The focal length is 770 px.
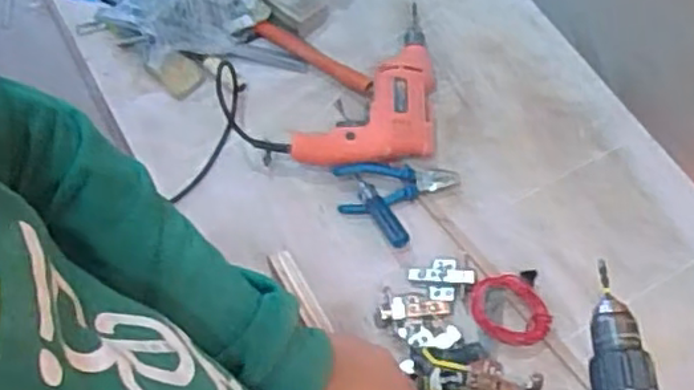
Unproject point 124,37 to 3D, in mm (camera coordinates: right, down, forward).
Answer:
(-313, -221, 1105)

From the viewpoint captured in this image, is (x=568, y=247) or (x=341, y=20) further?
(x=341, y=20)

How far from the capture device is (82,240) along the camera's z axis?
0.44 m

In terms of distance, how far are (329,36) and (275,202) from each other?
10.67 inches

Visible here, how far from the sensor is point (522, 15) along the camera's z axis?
43.00 inches

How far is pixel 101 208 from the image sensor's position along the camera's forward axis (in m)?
0.44

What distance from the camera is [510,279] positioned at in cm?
90.1

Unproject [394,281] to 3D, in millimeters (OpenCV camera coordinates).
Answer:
(58, 104, 928)

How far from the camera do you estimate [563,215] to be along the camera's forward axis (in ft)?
3.14

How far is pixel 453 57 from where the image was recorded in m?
1.09

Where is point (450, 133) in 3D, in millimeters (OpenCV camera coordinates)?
(138, -82, 1020)

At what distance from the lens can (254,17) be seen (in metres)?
1.08

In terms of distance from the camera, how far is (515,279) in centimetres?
90.1

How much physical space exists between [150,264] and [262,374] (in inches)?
3.86

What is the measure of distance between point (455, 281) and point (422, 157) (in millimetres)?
168

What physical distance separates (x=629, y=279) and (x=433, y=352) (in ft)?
0.88

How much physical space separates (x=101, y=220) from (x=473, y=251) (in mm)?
577

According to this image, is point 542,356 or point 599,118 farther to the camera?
point 599,118

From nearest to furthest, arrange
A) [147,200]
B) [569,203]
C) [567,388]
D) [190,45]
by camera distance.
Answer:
[147,200] → [567,388] → [569,203] → [190,45]

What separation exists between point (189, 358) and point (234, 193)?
0.64m

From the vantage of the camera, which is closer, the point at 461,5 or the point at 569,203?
the point at 569,203

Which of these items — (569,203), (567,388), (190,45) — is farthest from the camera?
(190,45)

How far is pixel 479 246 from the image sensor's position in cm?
95.8
